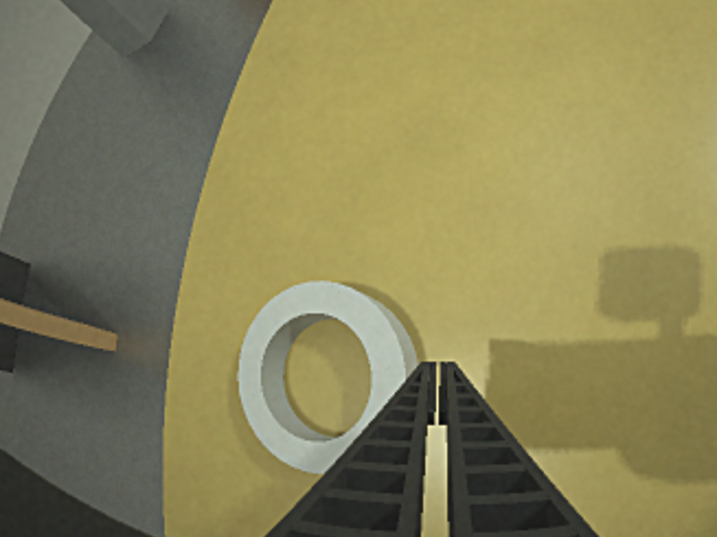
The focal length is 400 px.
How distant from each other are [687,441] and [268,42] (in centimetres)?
49.8

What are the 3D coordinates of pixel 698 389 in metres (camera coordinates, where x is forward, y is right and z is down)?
(0.152, 0.174, 0.073)

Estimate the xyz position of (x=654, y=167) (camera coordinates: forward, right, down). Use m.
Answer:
(0.188, 0.177, -0.057)

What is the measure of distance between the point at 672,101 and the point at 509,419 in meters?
0.229

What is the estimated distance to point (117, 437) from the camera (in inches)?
53.84

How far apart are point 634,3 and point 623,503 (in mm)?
359

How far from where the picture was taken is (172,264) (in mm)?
1428

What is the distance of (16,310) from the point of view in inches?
42.51

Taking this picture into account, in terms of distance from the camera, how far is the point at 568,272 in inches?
7.90

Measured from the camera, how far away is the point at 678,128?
18.4cm

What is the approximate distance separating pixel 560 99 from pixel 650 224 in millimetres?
105

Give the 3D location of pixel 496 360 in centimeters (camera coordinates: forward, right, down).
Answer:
(20.8, 7.4, 5.2)

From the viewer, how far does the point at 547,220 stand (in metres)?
0.213

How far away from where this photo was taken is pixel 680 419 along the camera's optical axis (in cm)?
15.3

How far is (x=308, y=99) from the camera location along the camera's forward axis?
32.6 cm

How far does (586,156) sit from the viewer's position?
21.0 centimetres
